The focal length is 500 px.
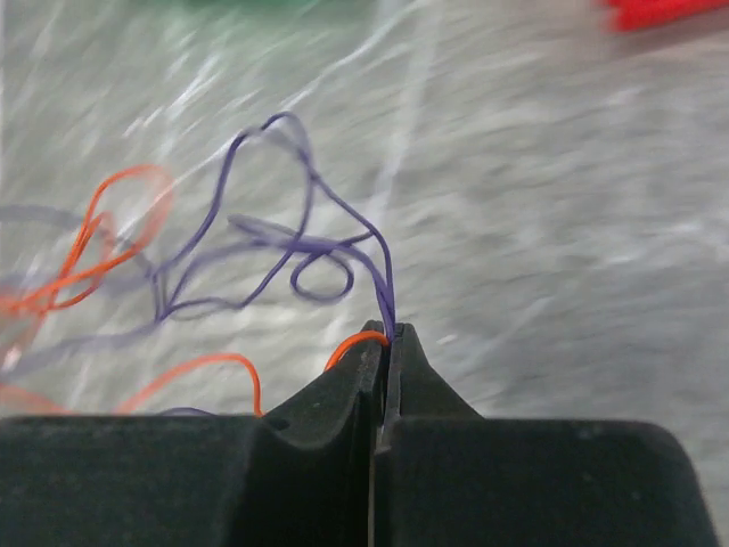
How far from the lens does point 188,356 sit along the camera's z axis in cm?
23.2

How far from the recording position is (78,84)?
25.3 centimetres

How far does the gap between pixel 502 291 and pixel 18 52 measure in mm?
264

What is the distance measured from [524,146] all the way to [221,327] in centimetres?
16.1

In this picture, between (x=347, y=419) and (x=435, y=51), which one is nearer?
(x=347, y=419)

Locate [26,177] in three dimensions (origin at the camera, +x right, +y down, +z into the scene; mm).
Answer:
(-162, -46, 251)

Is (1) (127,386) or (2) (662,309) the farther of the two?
(1) (127,386)

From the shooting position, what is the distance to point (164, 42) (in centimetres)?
24.9

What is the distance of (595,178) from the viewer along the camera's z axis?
214mm

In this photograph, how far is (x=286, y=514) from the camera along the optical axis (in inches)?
1.67

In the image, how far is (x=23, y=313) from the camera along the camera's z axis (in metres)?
0.245

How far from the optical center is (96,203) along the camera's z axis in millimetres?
245

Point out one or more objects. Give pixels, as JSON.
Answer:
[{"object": "purple wire", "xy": [294, 244]}, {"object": "orange wire", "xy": [89, 244]}]

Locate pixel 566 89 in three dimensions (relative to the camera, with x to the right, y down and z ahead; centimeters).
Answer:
(9.4, -8.5, 22.0)

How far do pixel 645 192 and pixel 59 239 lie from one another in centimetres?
27.3

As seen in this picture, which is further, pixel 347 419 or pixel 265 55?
pixel 265 55

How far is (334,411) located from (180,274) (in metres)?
0.175

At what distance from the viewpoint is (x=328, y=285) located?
226 mm
